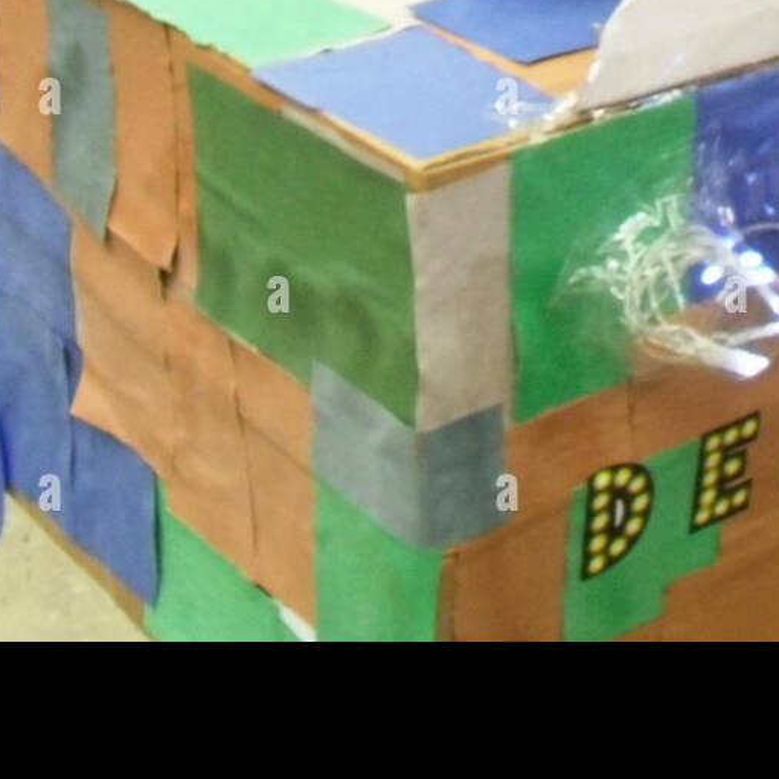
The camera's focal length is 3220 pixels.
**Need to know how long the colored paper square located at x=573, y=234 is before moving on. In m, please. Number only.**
0.18

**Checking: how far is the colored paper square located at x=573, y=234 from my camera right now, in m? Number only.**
1.80

